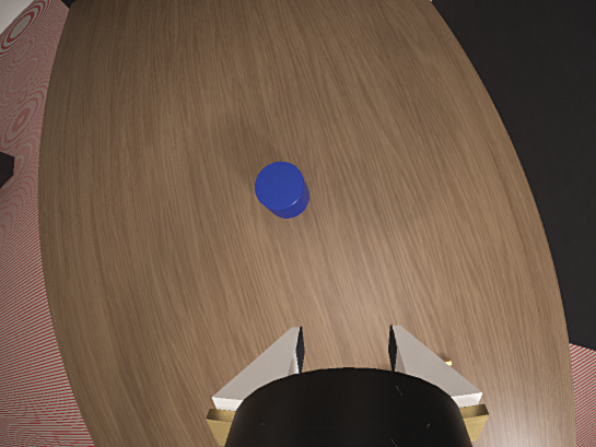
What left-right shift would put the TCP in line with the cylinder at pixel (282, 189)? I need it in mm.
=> left: 51 mm
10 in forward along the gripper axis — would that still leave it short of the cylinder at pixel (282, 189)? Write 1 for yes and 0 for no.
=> 0
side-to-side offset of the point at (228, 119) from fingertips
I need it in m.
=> left: 0.125 m
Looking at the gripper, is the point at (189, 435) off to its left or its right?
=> left
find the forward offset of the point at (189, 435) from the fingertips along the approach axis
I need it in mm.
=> 59 mm
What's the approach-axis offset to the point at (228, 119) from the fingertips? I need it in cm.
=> 21.4 cm
